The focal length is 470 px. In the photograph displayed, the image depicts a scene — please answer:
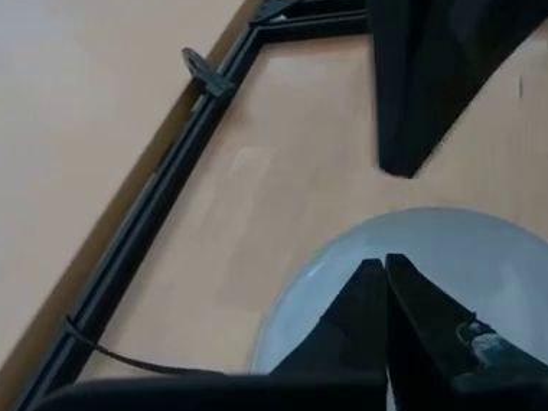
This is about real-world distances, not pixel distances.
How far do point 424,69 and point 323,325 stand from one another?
6.9cm

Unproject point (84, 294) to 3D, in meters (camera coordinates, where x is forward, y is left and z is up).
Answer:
(0.349, 0.131, -0.062)

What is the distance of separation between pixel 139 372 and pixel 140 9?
0.483m

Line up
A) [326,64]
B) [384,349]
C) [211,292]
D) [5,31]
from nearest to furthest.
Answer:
[384,349]
[211,292]
[326,64]
[5,31]

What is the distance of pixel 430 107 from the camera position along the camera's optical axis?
111 mm

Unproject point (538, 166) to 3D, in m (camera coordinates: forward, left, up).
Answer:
(0.284, -0.173, 0.026)

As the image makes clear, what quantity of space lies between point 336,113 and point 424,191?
119 millimetres

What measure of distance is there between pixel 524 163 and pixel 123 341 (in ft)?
0.947

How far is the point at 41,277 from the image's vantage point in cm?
36.7

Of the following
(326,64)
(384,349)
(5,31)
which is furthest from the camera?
(5,31)

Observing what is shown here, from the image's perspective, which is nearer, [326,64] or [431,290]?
[431,290]

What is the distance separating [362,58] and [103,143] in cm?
25.0

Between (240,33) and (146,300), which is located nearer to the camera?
(146,300)

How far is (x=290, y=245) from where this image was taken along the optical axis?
0.316 meters

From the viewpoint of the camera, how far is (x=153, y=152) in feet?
1.394

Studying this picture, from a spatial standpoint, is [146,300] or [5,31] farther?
[5,31]

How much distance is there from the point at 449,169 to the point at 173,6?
0.432m

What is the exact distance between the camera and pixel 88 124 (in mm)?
482

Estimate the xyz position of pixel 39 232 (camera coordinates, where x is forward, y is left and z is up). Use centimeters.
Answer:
(40.1, 18.4, -2.2)

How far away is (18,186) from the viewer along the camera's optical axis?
45.3cm

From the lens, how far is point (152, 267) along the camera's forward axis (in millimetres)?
354

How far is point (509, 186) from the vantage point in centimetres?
28.2

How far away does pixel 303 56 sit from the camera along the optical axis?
45.6 centimetres
